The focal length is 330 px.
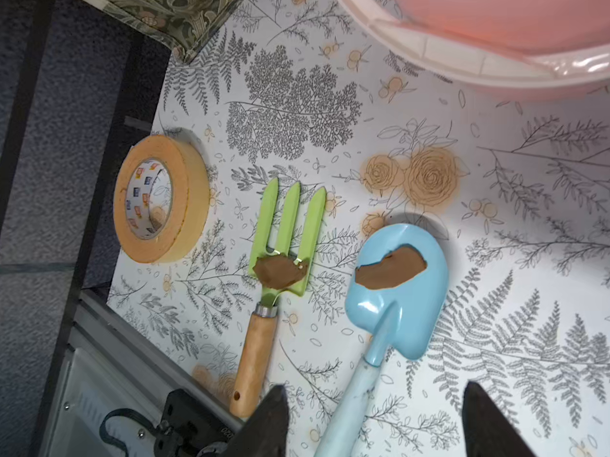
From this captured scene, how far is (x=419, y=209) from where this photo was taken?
236mm

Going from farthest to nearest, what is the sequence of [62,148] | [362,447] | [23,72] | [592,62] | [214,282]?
[62,148]
[23,72]
[214,282]
[362,447]
[592,62]

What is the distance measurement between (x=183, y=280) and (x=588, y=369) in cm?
37.0

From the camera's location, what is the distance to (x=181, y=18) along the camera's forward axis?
0.38 metres

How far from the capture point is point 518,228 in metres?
0.19

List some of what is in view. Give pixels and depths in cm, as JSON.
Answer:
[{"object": "light-blue hand trowel", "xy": [397, 297], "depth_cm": 23.1}, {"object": "tape roll", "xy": [161, 199], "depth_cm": 40.2}]

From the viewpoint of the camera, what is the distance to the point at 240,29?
1.186ft

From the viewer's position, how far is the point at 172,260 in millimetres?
387

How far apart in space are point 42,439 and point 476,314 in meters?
0.59

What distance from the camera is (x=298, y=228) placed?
0.997 feet

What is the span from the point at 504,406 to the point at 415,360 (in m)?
0.06

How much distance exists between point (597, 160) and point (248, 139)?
296 mm

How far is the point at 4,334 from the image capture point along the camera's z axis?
0.46 m

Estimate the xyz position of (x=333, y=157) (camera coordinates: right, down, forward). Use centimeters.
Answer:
(2.7, -5.8, 28.5)

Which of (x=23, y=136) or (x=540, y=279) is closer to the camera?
(x=540, y=279)

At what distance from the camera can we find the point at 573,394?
0.17m

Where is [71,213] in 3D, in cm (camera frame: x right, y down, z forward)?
(-27.5, -1.9, 46.3)

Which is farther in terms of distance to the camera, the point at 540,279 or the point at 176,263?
the point at 176,263
